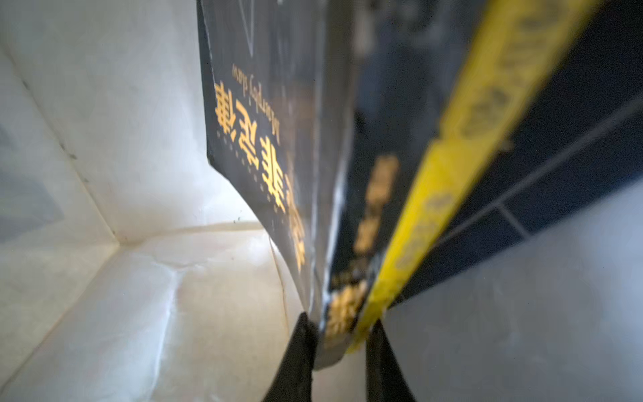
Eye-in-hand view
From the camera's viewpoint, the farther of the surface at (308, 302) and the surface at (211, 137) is the surface at (211, 137).
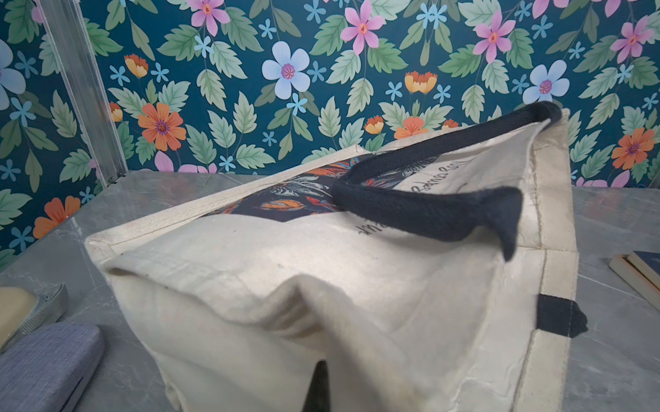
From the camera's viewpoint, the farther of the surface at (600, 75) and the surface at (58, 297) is the surface at (600, 75).
